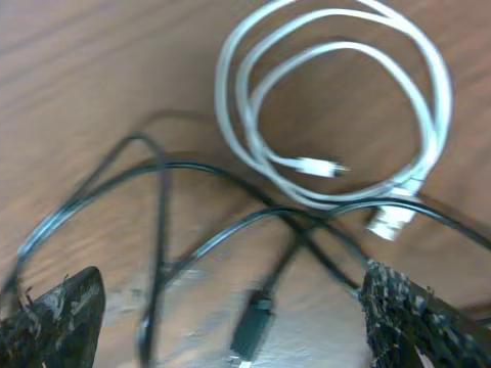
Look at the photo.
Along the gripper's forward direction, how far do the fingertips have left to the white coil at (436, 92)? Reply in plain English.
Depth-wise, along the approach, the white coil at (436, 92) lies in front of the fingers by 11.7 cm.
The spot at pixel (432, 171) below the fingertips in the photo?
No.
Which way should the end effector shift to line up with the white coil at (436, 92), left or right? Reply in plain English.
To grasp the white coil at (436, 92), the jaws have to slide right.
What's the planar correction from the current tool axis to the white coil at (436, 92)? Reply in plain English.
In the end effector's frame, pointing the fingers straight at the white coil at (436, 92) calls for a shift of 11.6 cm right and 4.1 cm up.
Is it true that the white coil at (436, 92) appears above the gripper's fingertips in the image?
Yes.
